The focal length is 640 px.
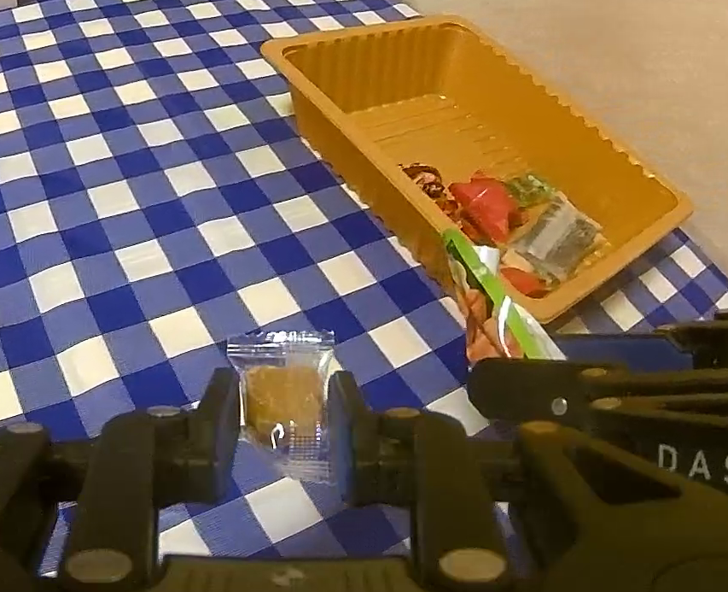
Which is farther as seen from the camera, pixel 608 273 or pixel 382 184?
pixel 382 184

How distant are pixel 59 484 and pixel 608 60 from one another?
542 millimetres

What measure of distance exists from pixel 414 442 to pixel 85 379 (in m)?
0.251

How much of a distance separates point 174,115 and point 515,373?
356 mm

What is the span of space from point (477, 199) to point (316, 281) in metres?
0.119

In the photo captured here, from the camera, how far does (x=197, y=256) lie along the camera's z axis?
36.7 cm

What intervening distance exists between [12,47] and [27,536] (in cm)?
51.9

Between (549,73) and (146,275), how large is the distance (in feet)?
1.354

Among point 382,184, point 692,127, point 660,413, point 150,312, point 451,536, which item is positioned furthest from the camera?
point 692,127

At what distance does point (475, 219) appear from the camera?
409 mm

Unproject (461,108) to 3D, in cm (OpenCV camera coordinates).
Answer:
(8.7, -16.0, 53.3)

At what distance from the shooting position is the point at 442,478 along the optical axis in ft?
0.273

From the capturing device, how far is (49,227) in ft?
1.154

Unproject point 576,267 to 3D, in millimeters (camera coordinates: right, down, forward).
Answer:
(147, -17, 421)

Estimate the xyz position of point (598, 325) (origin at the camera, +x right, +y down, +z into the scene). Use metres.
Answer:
(0.158, 0.023, 0.408)

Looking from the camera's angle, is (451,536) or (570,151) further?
(570,151)

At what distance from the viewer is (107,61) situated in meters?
0.469

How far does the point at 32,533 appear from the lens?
0.075 metres

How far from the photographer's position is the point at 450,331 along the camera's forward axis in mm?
376

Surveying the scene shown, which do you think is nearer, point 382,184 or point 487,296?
point 487,296

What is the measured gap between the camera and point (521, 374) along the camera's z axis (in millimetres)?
182

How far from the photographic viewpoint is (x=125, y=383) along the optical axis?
0.304 metres

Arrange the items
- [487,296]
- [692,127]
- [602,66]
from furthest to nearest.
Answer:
[602,66]
[692,127]
[487,296]
